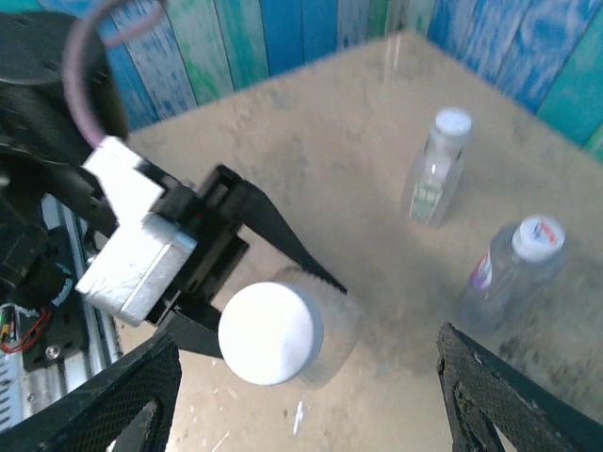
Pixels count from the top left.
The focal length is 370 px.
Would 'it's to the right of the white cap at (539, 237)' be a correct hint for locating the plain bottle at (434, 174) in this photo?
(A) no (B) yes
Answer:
(A) no
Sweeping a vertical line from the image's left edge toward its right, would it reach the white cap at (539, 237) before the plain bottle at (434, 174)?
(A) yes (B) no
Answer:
(B) no
